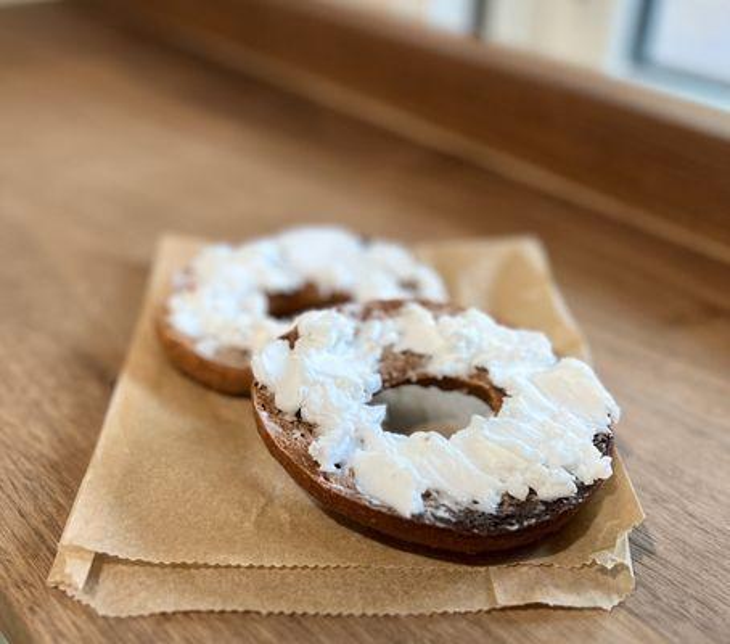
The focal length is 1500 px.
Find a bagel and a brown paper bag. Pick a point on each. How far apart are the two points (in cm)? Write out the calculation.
Bagel: pixel (430, 466), depth ≈ 42.8 cm
Brown paper bag: pixel (270, 532), depth ≈ 44.1 cm
Gap across the image ≈ 5.1 cm
Depth gap = 44.1 - 42.8 = 1.3 cm
Distance = √(gap across the image² + depth gap²) = √(5.1² + 1.3²) = 5.3 cm
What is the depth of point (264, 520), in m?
0.445
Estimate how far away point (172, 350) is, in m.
0.519
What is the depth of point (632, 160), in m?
0.636
